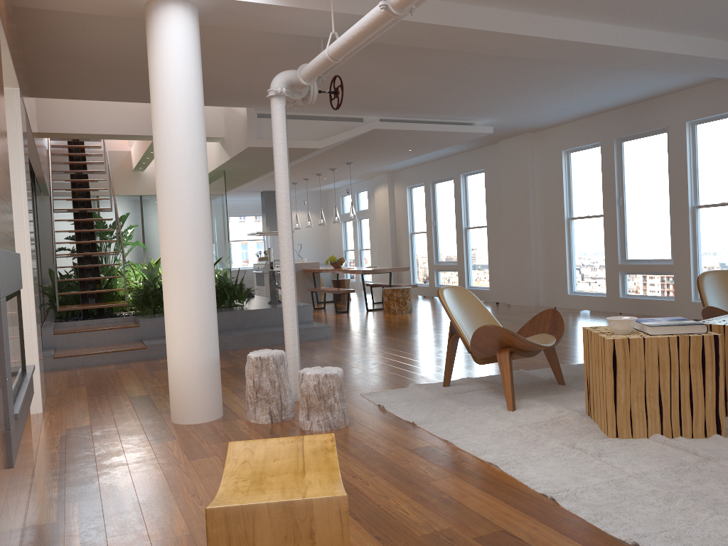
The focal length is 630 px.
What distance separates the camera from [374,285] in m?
11.7

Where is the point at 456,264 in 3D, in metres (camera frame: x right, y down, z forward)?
(1.77, -0.16, 12.00)

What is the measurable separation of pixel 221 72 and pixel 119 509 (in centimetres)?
420

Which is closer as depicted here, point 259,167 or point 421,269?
point 259,167

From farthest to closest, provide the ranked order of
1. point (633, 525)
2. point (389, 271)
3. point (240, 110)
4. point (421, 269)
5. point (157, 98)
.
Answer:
point (421, 269)
point (389, 271)
point (240, 110)
point (157, 98)
point (633, 525)

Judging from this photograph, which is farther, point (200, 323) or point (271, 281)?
point (271, 281)

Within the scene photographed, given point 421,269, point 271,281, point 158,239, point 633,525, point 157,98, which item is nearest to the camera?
point 633,525

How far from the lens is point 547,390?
14.1ft

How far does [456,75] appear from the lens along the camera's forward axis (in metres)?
6.26

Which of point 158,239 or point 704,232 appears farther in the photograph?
point 158,239

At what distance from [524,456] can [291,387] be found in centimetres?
189

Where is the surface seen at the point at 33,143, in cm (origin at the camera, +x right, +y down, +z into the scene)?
(-331, -130, 633)

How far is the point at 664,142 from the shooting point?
7.80m

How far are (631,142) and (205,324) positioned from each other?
21.4ft

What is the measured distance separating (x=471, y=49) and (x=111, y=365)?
179 inches

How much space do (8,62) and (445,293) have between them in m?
3.12

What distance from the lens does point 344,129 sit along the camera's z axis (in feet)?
25.6

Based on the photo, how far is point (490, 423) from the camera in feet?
11.7

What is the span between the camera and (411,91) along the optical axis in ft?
22.3

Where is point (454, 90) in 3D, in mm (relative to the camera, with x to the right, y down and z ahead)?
(987, -1985, 6862)

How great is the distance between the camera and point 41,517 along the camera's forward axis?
259 centimetres

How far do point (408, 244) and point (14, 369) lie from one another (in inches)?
448

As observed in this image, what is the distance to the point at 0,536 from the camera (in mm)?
1809
